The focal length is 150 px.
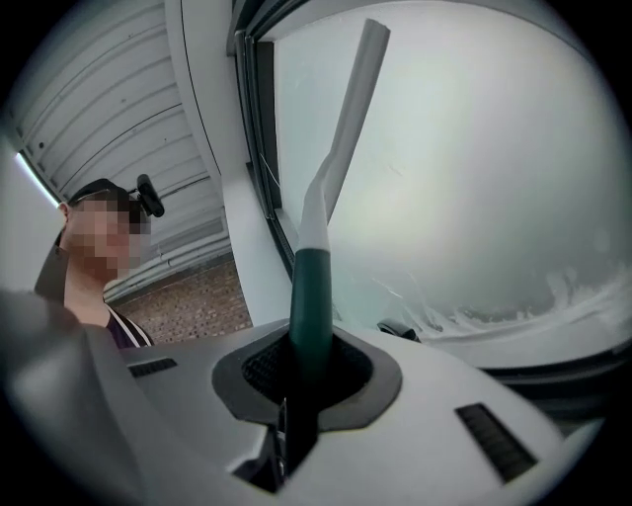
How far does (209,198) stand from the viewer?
1.526m

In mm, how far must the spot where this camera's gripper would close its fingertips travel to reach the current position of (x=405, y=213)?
176

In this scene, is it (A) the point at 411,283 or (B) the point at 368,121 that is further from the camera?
(A) the point at 411,283

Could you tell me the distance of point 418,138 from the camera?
120 millimetres

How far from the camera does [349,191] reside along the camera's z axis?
0.268 m

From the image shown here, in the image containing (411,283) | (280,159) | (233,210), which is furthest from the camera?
(233,210)

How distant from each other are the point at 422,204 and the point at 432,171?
0.039 meters

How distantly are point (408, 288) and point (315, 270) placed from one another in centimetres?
19.5

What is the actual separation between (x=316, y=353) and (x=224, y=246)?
2.064 meters

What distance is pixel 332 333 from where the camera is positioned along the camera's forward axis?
0.085 meters

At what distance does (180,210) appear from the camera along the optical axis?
141.7 centimetres

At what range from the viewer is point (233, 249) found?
78.9cm

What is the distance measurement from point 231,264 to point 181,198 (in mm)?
1043

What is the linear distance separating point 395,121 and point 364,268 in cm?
26.4

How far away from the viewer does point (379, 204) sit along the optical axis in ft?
0.697

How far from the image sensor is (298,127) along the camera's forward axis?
0.337 m

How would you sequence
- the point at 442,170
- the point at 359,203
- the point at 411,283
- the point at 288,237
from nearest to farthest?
1. the point at 442,170
2. the point at 411,283
3. the point at 359,203
4. the point at 288,237

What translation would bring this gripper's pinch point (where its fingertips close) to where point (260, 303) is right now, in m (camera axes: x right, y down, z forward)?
(-0.249, 0.204, 0.559)

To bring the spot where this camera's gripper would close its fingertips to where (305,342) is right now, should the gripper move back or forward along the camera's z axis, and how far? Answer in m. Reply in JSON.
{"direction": "back", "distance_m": 0.030}

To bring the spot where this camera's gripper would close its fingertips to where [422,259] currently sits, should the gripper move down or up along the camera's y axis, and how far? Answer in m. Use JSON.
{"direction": "up", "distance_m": 0.040}

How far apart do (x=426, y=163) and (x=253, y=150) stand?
57.7 centimetres

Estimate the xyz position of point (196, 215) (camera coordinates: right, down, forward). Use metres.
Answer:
(-1.511, -0.435, 1.604)

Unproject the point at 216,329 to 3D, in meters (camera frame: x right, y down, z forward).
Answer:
(-1.169, 0.959, 1.490)

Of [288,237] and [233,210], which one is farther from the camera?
[233,210]

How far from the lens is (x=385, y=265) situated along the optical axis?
0.246 meters

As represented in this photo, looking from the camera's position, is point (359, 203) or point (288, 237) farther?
point (288, 237)

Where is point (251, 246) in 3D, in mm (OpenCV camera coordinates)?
(-355, -19, 810)
